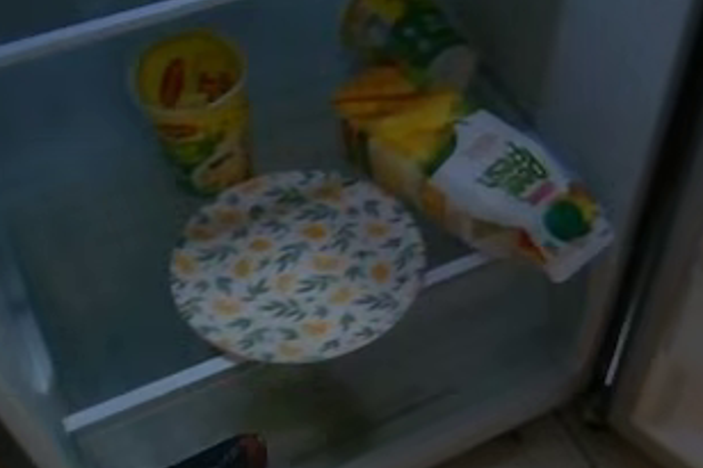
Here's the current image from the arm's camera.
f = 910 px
Question: Can you tell whether the floral-patterned plate is broader than 40 cm?
Answer: no

Question: So how far away from us is the floral-patterned plate in this picture? In centimeters, please.
Answer: 54.7

